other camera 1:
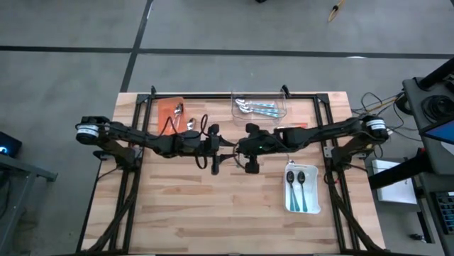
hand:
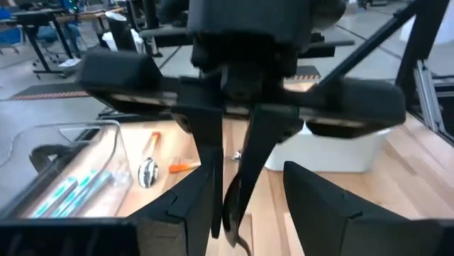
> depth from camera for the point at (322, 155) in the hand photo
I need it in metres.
About 0.36 m.
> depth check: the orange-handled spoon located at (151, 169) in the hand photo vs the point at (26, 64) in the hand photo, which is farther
The farther one is the point at (26, 64) in the hand photo.
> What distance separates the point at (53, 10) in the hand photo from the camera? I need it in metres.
It's 3.46 m away.
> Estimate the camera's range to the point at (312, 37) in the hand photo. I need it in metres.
0.86 m.
